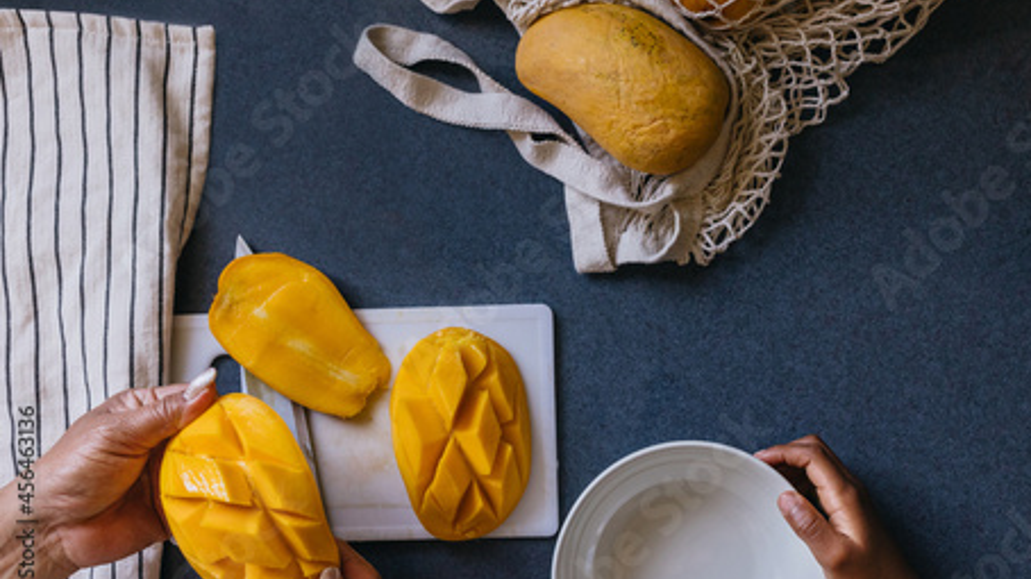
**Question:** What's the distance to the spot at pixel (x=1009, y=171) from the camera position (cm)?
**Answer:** 62.6 centimeters

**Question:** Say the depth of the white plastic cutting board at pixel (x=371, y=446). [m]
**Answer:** 0.616 meters

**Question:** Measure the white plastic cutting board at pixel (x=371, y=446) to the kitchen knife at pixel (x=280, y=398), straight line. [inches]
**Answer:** 2.3 inches

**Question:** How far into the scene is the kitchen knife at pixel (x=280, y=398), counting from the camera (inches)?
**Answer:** 24.0 inches

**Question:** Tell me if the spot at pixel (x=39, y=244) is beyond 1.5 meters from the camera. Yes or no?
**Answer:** no

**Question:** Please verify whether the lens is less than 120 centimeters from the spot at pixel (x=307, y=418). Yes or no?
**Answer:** yes

